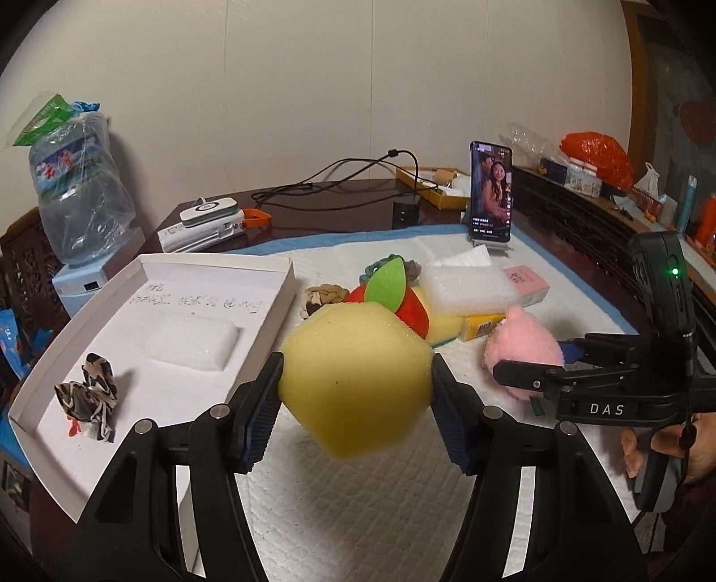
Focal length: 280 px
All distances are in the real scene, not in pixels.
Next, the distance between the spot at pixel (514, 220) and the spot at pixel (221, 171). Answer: Close to 29.7 in.
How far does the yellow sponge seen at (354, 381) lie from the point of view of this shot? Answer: That's 3.8 in.
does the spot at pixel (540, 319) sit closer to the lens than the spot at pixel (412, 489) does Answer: no
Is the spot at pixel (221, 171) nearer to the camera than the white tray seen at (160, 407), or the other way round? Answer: The white tray seen at (160, 407) is in front.
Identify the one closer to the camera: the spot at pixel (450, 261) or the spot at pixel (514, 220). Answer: Closer: the spot at pixel (450, 261)
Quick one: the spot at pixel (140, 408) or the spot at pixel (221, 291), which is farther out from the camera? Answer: That would be the spot at pixel (221, 291).
